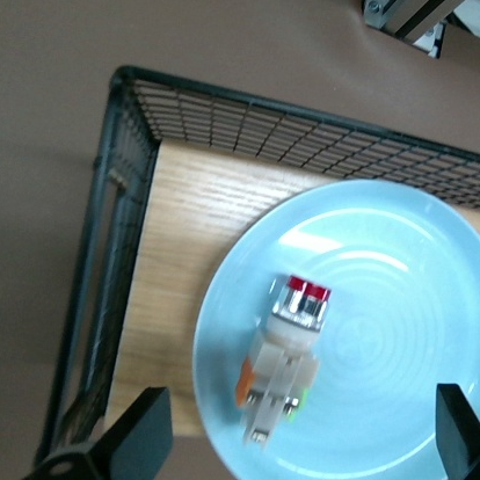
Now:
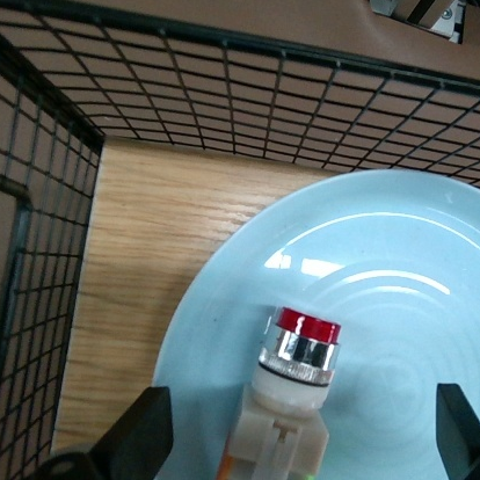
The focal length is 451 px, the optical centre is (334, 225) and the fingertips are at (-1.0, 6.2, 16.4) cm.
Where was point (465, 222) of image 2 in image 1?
[426, 221]
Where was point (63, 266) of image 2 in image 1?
[131, 234]
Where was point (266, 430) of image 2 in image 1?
[278, 357]
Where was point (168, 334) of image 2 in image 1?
[209, 290]
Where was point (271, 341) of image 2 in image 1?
[282, 298]
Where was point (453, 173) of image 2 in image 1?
[420, 185]
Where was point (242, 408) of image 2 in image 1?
[262, 342]
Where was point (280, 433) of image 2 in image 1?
[287, 359]
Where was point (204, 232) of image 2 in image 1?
[233, 215]
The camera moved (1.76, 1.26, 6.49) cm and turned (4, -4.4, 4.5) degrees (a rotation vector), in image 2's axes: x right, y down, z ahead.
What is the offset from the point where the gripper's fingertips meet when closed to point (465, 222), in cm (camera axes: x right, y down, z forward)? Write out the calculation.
Same point in image 1: (426, 221)
Lens distortion: small
Corrected for the turn = (426, 221) rotated by (-4, 4.4, -4.5) degrees = (463, 244)
Disparity in y = 244 - 222 = 22 px
Pixels from centre = 244 - 225 = 19 px
Depth = (focal length * move down - pixels from centre * move ahead) / disparity = (451 * 1.26 - 19 * 6.49) / 22 = (568.26 - 123.31) / 22 = 444.95 / 22 = 20.2 cm
Right of the camera = (x - centre x) * depth / focal length = (465 - 334) * 20.2 / 451 = 5.9 cm
Down from the camera = (y - centre y) * depth / focal length = (222 - 225) * 20.2 / 451 = -0.1 cm
From the fingertips = (right, down, depth) - fingertips = (5.9, -0.1, 20.2) - (-1.0, 6.2, 16.4) = (6.9, -6.3, 3.8) cm
Is that point where the fingertips would close? no
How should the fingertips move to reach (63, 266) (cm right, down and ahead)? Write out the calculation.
Same point in image 1: (131, 234)
Lens distortion: small
Corrected for the turn = (131, 234) rotated by (-4, 4.4, -4.5) degrees = (173, 279)
Disparity in x = 173 - 63 = 110 px
Pixels from centre = 173 - 334 = -161 px
Depth = (focal length * move right - pixels from centre * move ahead) / disparity = (451 * 1.76 - (-161) * 6.49) / 110 = (793.76 - (-1044.89)) / 110 = 1838.65 / 110 = 16.7 cm
Right of the camera = (x - centre x) * depth / focal length = (63 - 334) * 16.7 / 451 = -10.0 cm
Down from the camera = (y - centre y) * depth / focal length = (266 - 225) * 16.7 / 451 = 1.5 cm
From the fingertips = (right, down, depth) - fingertips = (-10.0, 1.5, 16.7) - (-1.0, 6.2, 16.4) = (-9.0, -4.7, 0.3) cm
Is that point where the fingertips would close? no
